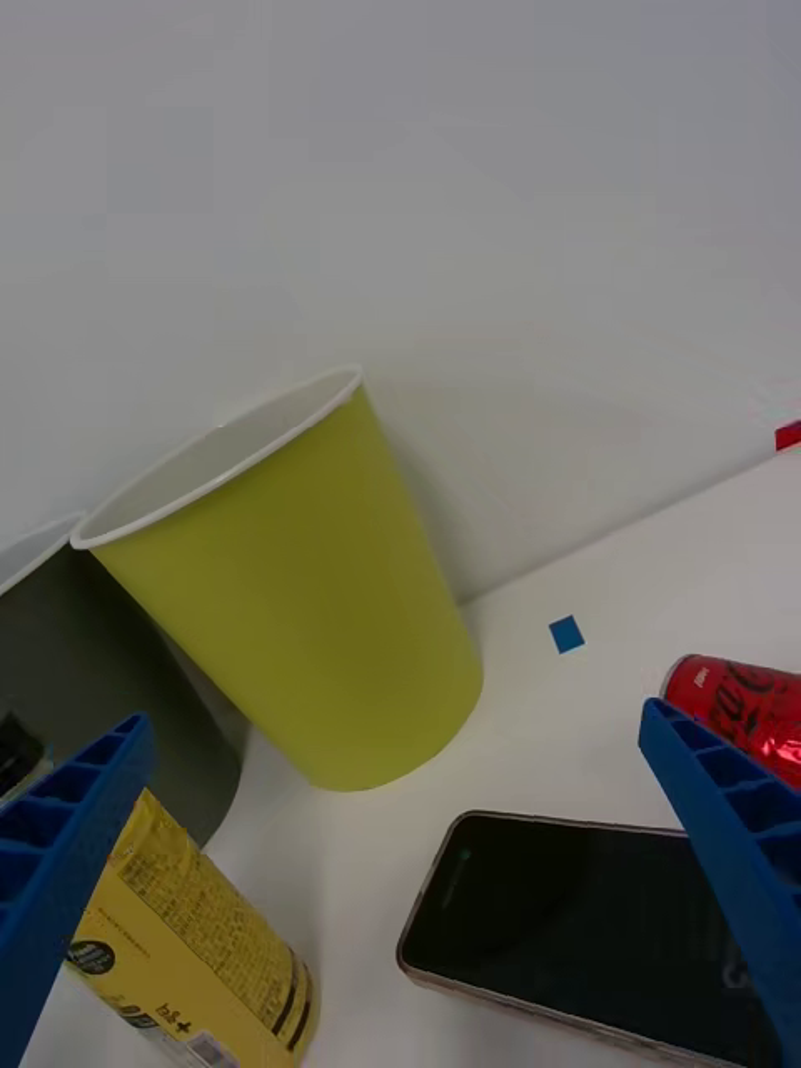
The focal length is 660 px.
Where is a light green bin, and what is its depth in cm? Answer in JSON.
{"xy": [301, 584], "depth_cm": 35.8}
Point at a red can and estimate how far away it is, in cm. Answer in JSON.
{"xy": [748, 705], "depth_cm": 28.4}
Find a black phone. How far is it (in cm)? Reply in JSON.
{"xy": [584, 926], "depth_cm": 24.7}
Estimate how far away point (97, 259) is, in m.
0.442
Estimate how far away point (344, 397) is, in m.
0.357
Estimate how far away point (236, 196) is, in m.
0.431
